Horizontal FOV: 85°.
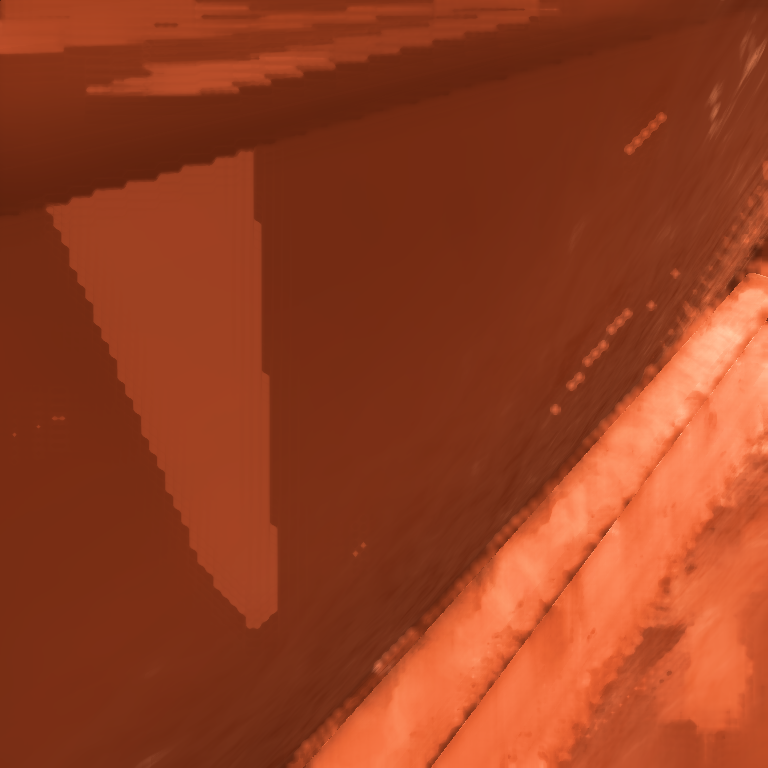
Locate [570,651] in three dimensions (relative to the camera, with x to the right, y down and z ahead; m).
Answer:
(0.218, 0.313, 0.487)

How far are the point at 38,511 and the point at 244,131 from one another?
8.5 cm

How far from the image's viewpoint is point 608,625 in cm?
50.0

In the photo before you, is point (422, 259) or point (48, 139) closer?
point (48, 139)

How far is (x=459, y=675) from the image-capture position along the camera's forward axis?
1.507 ft

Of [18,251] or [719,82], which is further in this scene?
[719,82]

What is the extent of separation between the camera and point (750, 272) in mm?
989

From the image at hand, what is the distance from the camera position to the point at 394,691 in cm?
45.0

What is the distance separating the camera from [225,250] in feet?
0.271

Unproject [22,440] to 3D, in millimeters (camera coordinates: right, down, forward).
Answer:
(-66, 10, 75)

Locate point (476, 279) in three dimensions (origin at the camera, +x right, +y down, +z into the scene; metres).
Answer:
(0.035, -0.039, 0.156)

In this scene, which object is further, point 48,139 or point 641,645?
point 641,645

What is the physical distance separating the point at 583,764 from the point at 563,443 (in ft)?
0.994

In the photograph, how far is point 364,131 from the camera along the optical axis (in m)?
0.090

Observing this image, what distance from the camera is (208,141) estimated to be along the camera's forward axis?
6.9cm

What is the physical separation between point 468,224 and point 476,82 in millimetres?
39

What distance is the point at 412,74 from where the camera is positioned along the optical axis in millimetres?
88

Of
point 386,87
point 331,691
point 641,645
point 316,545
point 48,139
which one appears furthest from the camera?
point 641,645

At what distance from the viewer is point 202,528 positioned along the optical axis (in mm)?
124

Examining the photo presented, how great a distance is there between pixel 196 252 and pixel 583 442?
66.5 centimetres

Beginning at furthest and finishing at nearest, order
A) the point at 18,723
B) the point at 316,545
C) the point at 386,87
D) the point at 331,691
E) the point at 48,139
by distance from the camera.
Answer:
the point at 331,691 > the point at 316,545 > the point at 18,723 > the point at 386,87 > the point at 48,139

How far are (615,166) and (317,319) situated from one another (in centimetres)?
16.4

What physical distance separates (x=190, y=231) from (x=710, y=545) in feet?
1.980
